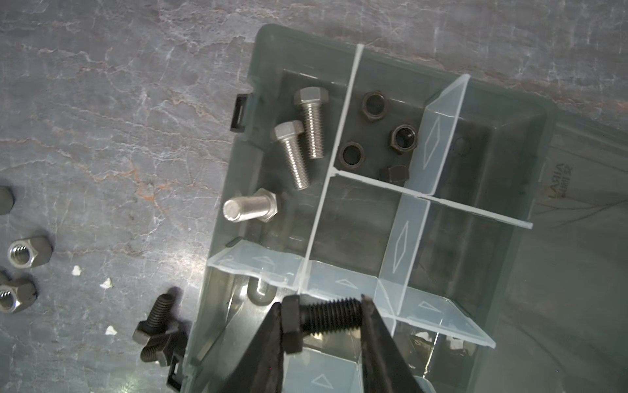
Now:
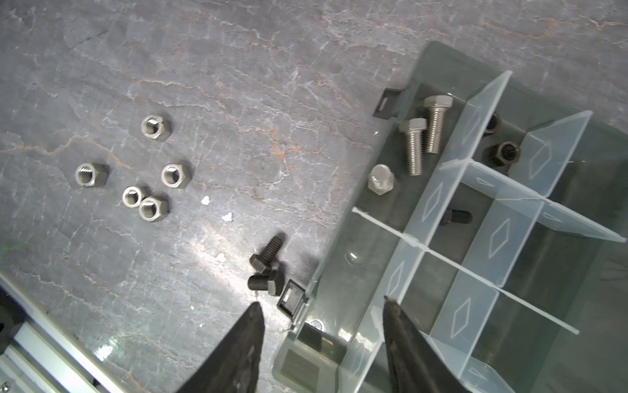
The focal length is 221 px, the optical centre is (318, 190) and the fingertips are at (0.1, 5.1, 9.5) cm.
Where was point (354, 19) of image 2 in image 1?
[198, 12]
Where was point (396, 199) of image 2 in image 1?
[294, 218]
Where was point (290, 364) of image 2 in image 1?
out of view
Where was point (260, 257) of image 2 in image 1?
[144, 326]
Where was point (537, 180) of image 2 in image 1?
[428, 170]
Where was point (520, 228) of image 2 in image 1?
[413, 236]
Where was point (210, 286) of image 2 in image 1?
[107, 365]
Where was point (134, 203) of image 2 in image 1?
out of view
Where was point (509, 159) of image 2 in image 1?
[407, 146]
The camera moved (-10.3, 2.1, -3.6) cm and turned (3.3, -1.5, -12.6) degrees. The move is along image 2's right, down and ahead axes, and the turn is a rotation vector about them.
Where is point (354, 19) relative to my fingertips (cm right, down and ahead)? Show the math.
Same point in image 1: (198, 12)
Lens distortion: small
Without the rotation = (198, 12) rotated by (-3.3, 1.5, 12.6) degrees = (248, 14)
Parallax in x = 248 - 354 = -106 px
Pixels from centre = 248 - 318 = -70 px
Depth = (focal length * move right - pixels from centre * move ahead) / parallax = (221 * (-10.3) - (-70) * (-3.6)) / (-106) = (-2276.3 - 252) / (-106) = -2528.3 / (-106) = 23.9 cm
Right of the camera ≈ 3.9 cm
Down from the camera ≈ -17.2 cm
Offset = (right, down, depth) - fingertips = (3.9, -17.2, 23.9) - (0.1, 5.1, 9.5) = (3.8, -22.3, 14.4) cm
If I closed now, would that point be between the fingertips? no
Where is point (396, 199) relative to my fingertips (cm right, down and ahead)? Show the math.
Same point in image 1: (294, 218)
Lens distortion: small
Without the rotation = (294, 218) rotated by (-3.3, 1.5, 12.6) degrees = (293, 226)
Parallax in x = 293 - 396 = -103 px
Pixels from centre = 293 - 318 = -25 px
Depth = (focal length * move right - pixels from centre * move ahead) / parallax = (221 * (-10.3) - (-25) * (-3.6)) / (-103) = (-2276.3 - 90) / (-103) = -2366.3 / (-103) = 23.0 cm
Right of the camera = (x - centre x) * depth / focal length = (396 - 318) * 23.0 / 221 = 8.1 cm
Down from the camera = (y - centre y) * depth / focal length = (199 - 190) * 23.0 / 221 = 0.9 cm
Offset = (right, down, depth) - fingertips = (8.1, 0.9, 23.0) - (0.1, 5.1, 9.5) = (8.0, -4.2, 13.5) cm
If I closed now, would that point be between the fingertips? no
